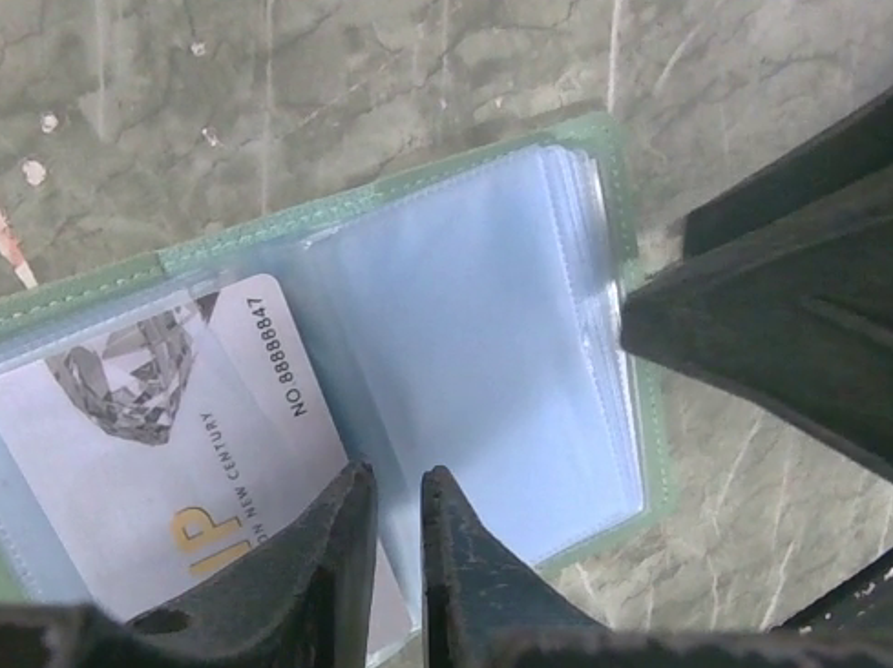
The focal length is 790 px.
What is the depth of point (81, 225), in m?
0.140
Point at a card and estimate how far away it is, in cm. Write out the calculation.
Location: (167, 427)
Endpoints: (41, 506), (317, 380)
Size in the image = √((317 - 41)² + (506 - 380)²) = 303 px
Actual size ≈ 5.7 cm
Distance from the camera = focal length · actual size / size in the image = 790 · 5.7 / 303 = 14.9 cm
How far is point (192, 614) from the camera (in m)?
0.078
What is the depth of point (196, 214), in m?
0.148
